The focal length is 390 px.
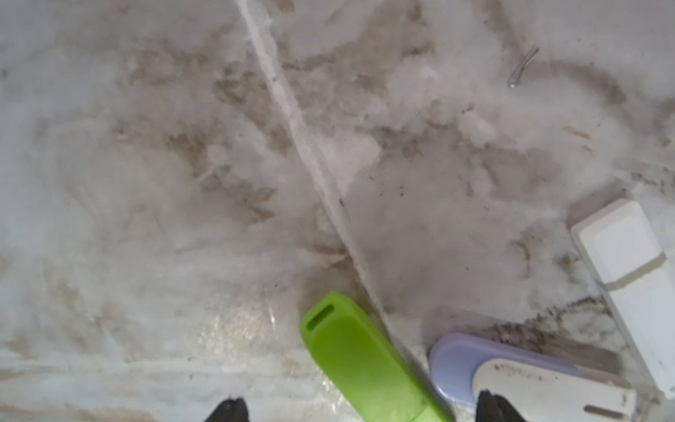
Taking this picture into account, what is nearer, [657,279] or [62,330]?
[657,279]

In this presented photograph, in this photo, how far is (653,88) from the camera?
10.2cm

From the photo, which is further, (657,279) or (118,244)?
(118,244)

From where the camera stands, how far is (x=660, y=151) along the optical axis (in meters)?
0.105

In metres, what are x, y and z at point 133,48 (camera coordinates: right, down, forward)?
(-0.059, -0.044, 0.118)

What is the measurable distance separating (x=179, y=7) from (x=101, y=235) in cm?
6.8

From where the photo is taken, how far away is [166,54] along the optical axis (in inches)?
4.59

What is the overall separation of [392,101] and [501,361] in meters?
0.075

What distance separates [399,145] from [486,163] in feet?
0.083

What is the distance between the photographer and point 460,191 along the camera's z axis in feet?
0.369

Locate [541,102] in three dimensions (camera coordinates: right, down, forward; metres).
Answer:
(0.058, -0.029, 0.106)

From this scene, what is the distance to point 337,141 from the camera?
0.376ft

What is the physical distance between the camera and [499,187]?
0.111m

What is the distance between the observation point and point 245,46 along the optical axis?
4.47 inches

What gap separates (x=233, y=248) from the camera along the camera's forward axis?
0.123 metres

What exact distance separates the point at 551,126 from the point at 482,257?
0.040m

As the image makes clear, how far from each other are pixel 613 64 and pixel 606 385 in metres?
0.084

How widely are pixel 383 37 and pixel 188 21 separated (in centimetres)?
5.6

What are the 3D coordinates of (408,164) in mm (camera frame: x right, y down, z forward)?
(21, -13, 113)

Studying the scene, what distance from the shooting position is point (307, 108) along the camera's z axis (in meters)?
0.114

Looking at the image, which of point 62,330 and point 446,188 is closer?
point 446,188
